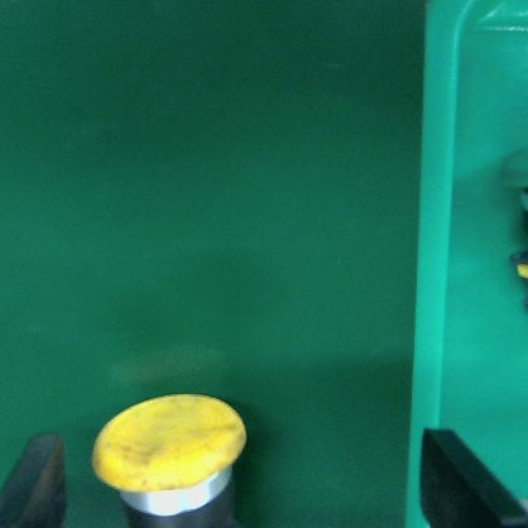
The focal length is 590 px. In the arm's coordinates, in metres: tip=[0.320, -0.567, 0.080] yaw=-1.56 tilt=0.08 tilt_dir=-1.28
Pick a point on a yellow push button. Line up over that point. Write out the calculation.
Yellow push button: at (168, 442)
Going straight down, the gripper lands at: (239, 445)
Offset right in the image ≈ -0.019 m
Offset up in the image ≈ 0.006 m
Image right, in the arm's axes = (cos(yaw), sin(yaw)) = (cos(-1.56), sin(-1.56)) = (0.011, -1.000)
Image up, in the arm's axes = (-sin(yaw), cos(yaw)) = (1.000, 0.011)
Move = offset right * image right + offset up * image up = -0.019 * (0.011, -1.000) + 0.006 * (1.000, 0.011) = (0.006, 0.019) m
New position = tip + move = (0.320, -0.567) + (0.006, 0.019) = (0.326, -0.548) m
Distance to move = sqrt(0.006^2 + 0.019^2) = 0.01992 m
Lined up before the move (within 0.02 m)? 0.01992 < 0.02, so yes
